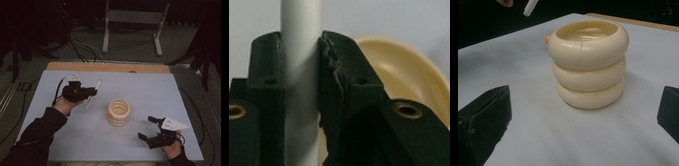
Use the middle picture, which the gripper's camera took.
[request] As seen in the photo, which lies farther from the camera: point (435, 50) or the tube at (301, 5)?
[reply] point (435, 50)
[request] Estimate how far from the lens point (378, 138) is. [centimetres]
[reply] approximately 7.6cm
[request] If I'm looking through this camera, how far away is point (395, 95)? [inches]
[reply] approximately 11.1in
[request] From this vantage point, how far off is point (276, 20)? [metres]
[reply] approximately 0.363m
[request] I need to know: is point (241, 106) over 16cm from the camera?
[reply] no
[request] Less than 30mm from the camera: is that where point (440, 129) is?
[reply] no
